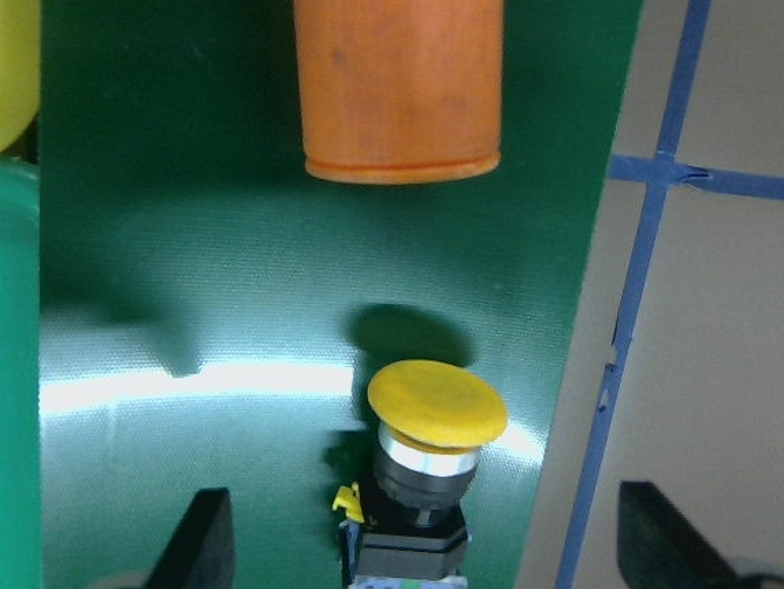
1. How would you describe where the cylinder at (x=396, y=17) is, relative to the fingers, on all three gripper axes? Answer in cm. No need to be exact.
1 left, then 11 up, then 2 back
